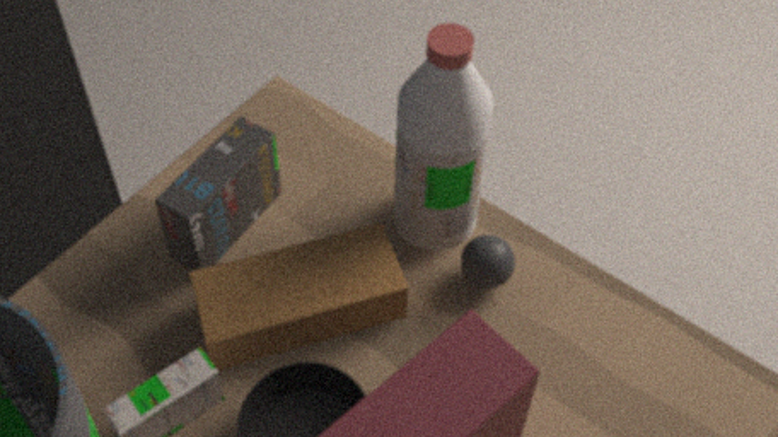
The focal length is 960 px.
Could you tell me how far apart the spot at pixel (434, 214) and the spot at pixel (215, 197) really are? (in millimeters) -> 156
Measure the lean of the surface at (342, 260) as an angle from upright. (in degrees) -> 90
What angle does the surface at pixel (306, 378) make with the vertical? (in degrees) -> 20
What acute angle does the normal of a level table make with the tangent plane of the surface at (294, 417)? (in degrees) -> 90
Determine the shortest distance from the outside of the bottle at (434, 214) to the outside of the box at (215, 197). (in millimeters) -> 90
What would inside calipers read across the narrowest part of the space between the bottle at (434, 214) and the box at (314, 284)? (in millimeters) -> 22
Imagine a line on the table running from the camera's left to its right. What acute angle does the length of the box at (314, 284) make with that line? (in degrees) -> 19
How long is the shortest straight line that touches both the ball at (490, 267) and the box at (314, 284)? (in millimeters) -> 47
